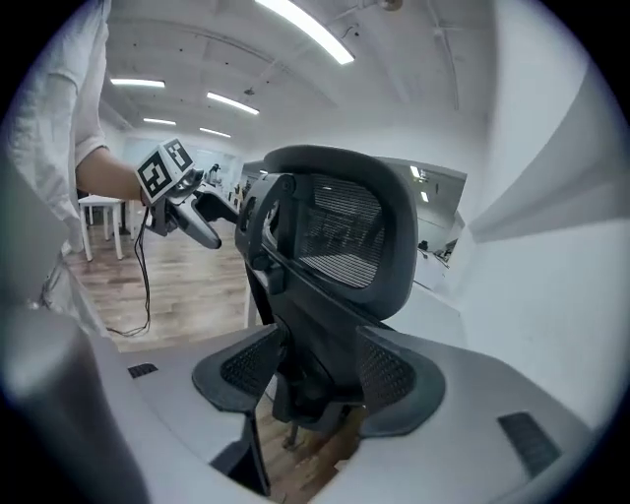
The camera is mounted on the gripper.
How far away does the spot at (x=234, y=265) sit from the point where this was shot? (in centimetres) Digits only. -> 201.0
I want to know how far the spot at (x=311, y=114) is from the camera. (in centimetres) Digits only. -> 278.2
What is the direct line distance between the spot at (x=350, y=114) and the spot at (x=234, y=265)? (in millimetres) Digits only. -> 3435
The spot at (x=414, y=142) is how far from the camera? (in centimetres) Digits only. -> 169.0
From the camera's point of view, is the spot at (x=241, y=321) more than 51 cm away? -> Yes
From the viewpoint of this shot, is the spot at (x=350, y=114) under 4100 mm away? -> Yes
